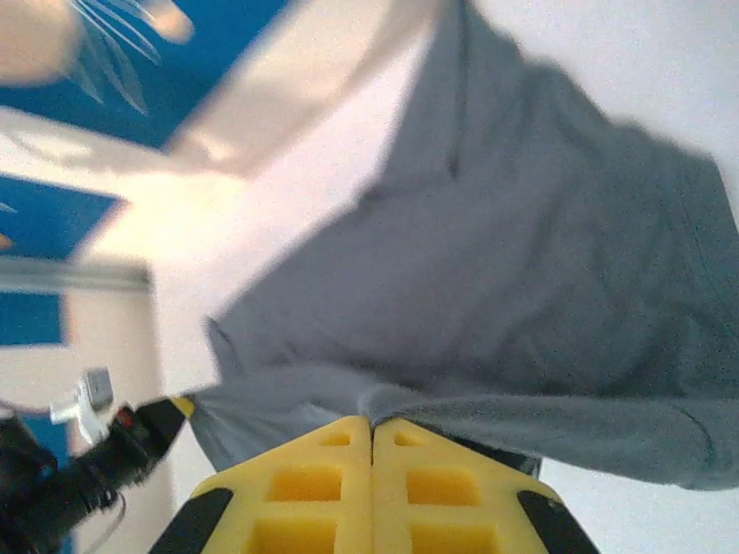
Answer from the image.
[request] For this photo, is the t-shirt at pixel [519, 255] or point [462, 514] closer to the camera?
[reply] point [462, 514]
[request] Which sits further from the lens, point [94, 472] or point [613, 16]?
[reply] point [94, 472]
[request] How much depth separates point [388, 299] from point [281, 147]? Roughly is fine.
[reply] about 6 inches
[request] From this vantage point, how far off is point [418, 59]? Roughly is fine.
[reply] about 19 inches
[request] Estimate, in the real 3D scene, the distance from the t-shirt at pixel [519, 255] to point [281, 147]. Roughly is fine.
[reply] about 15 inches
